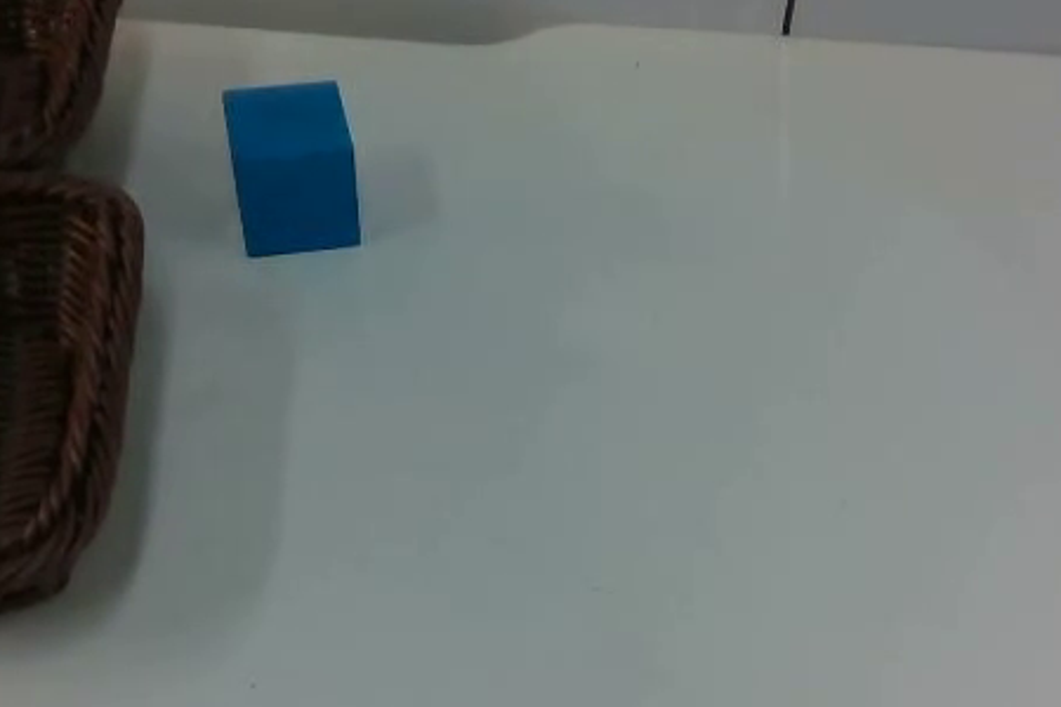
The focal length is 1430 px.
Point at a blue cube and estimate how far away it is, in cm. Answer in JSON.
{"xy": [295, 168], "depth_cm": 57.9}
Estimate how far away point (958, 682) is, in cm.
47.3
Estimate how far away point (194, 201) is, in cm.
63.6
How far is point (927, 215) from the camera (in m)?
0.637
